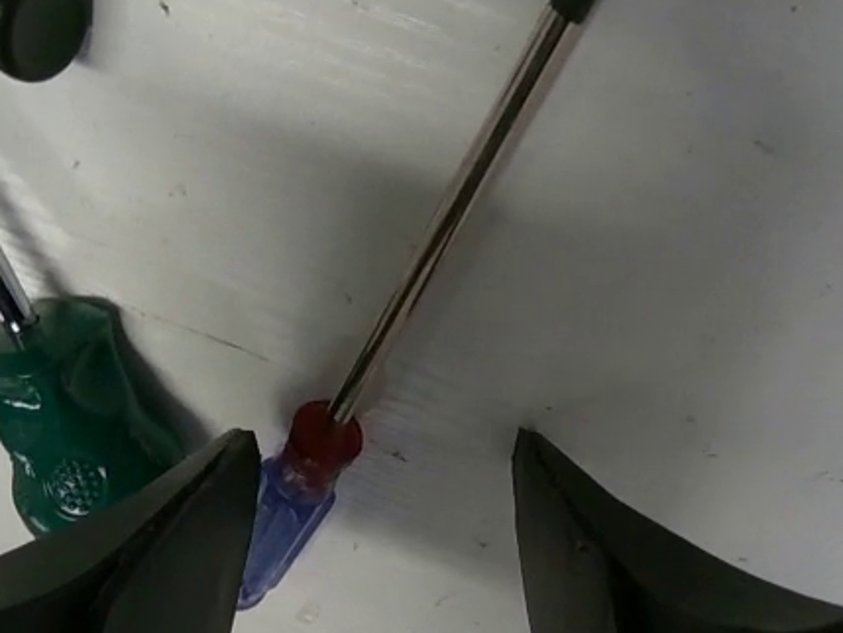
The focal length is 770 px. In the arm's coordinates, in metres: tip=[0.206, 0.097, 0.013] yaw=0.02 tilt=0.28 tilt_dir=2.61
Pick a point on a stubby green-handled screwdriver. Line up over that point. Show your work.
Stubby green-handled screwdriver: pixel (48, 376)
Spot straight below the gripper: (393, 424)
Gap right in the picture ≈ -0.059 m
Gap up in the picture ≈ 0.018 m
Picture right, in the arm's axes = (cos(yaw), sin(yaw)) = (cos(0.02), sin(0.02)) = (1.000, 0.020)
Picture up, in the arm's axes = (-sin(yaw), cos(yaw)) = (-0.020, 1.000)
Move = gap right * picture right + gap up * picture up = -0.059 * (1.000, 0.020) + 0.018 * (-0.020, 1.000) = (-0.059, 0.017) m
New position = tip + move = (0.206, 0.097) + (-0.059, 0.017) = (0.147, 0.114) m
Distance to move = sqrt((-0.059)^2 + 0.017^2) = 0.061 m
Lined up to begin with (within 0.02 m)? 0.061 >= 0.02, so no
